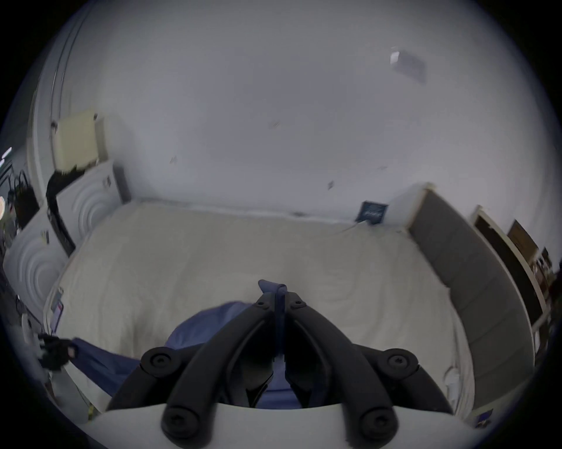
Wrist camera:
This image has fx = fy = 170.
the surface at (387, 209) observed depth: 936 mm
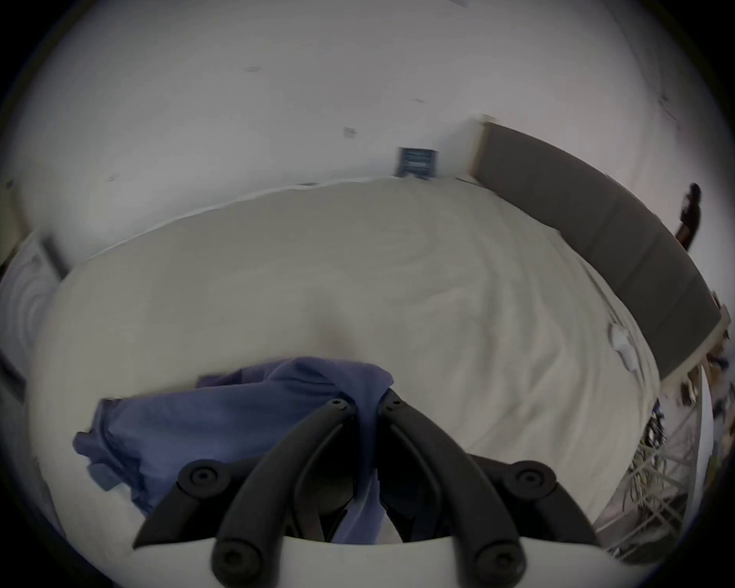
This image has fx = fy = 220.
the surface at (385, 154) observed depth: 687 mm
